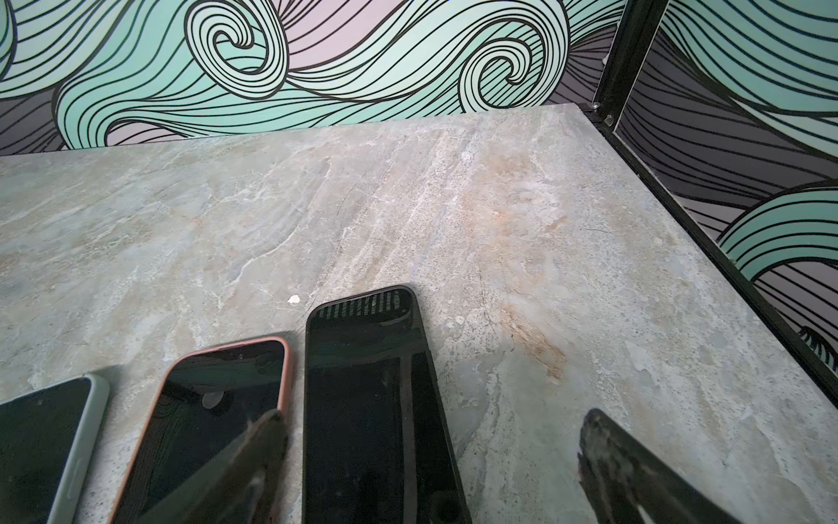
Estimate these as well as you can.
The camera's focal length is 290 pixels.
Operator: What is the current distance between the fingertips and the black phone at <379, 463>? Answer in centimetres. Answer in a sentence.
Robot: The Euclidean distance from the gripper fingertips to the black phone at <379, 463> is 6.9 centimeters.
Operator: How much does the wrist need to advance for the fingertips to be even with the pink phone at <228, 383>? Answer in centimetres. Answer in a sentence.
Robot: Along the gripper's pointing direction, the pink phone at <228, 383> lies ahead of the fingertips by 6.1 centimeters.
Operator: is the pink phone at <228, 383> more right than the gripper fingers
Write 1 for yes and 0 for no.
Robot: 0
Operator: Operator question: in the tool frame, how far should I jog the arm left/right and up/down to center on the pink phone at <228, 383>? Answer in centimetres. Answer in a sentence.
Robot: Aligning the claw with the pink phone at <228, 383> in the end effector's frame takes 11.6 centimeters to the left and 5.0 centimeters down.
